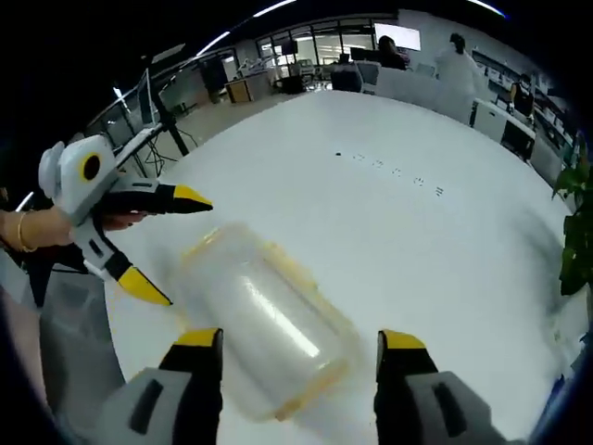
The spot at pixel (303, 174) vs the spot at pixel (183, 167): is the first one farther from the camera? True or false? False.
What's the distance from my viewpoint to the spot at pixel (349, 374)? 15.1 cm.
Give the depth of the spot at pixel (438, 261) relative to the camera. 20.0 cm.
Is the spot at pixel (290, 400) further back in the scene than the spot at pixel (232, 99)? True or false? False.
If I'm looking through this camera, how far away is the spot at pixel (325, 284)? 21.3 cm.
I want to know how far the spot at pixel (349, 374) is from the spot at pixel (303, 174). 31.4 cm.
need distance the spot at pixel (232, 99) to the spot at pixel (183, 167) 496.3 cm.
